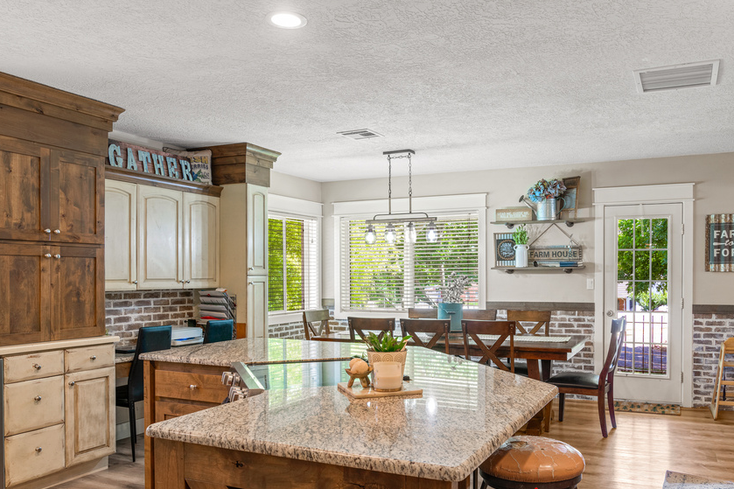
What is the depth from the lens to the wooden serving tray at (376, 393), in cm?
199.0
